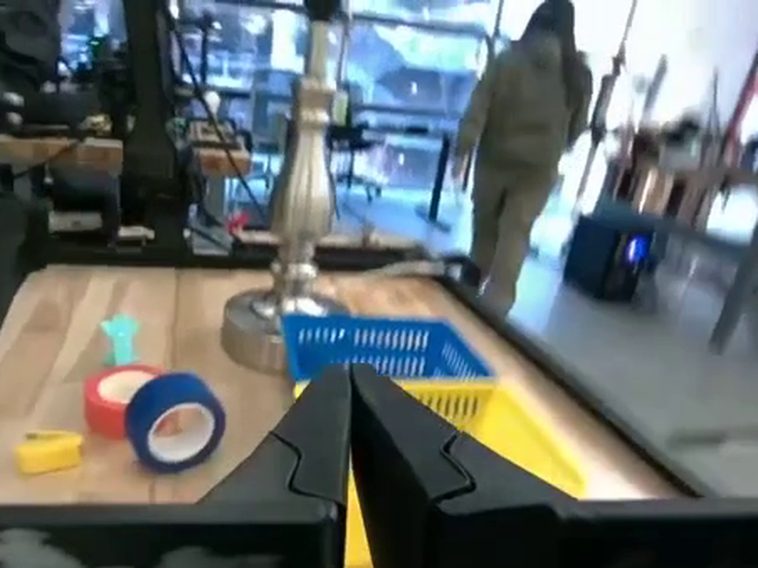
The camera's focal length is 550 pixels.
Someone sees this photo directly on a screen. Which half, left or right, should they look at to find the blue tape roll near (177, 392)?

left

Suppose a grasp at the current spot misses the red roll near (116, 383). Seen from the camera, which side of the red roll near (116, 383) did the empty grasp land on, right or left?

right

